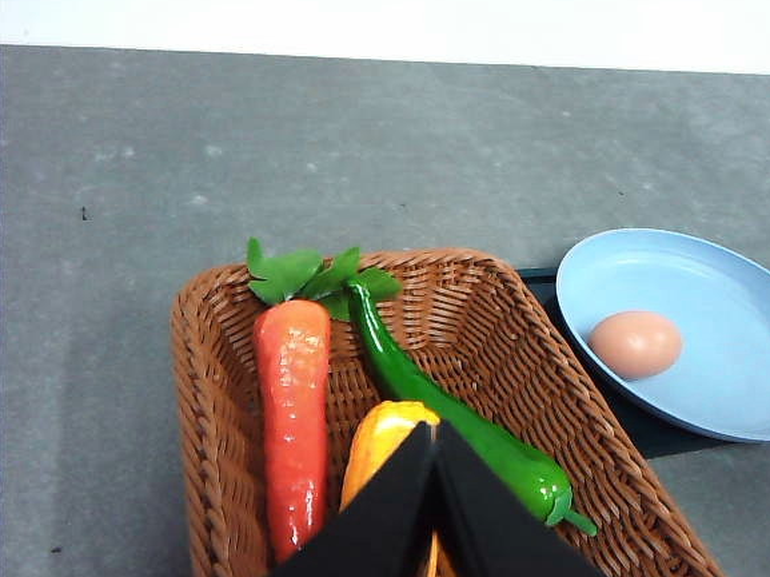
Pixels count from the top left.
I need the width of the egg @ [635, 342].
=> Approx. 4.9 cm
